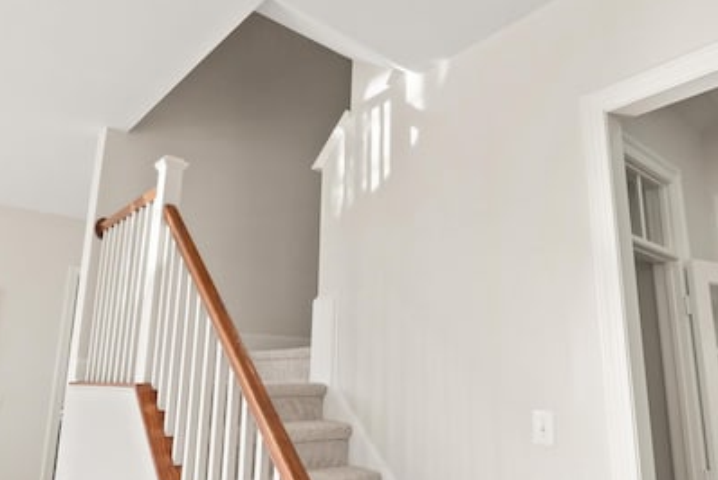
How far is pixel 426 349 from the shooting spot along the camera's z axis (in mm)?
2349

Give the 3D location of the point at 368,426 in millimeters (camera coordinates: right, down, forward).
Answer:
(53, 926, 2590)

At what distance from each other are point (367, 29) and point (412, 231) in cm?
95

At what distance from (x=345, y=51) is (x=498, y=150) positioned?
3.35ft

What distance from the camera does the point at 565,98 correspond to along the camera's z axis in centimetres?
197

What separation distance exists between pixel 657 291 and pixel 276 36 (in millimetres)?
3257

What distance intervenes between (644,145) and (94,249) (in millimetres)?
3031

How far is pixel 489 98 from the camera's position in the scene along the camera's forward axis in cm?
229

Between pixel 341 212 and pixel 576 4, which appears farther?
pixel 341 212

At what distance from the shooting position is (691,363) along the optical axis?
237 cm

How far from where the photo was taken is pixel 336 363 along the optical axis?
2879 millimetres

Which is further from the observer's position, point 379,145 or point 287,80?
point 287,80

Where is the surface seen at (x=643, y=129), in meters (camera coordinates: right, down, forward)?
(1.39, -0.54, 2.51)

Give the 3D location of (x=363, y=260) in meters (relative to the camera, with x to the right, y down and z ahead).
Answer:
(0.03, 0.11, 2.87)

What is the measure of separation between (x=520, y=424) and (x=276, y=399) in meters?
1.29

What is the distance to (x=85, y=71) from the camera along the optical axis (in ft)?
9.08

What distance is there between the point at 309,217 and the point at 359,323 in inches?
59.6

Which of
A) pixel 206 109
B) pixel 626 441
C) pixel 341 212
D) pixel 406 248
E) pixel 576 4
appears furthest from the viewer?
pixel 206 109

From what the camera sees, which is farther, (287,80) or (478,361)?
(287,80)

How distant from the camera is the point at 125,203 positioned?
10.9 ft

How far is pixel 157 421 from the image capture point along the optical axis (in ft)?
6.75

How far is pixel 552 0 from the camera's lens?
6.86ft

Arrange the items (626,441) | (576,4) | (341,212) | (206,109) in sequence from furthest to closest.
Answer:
(206,109), (341,212), (576,4), (626,441)
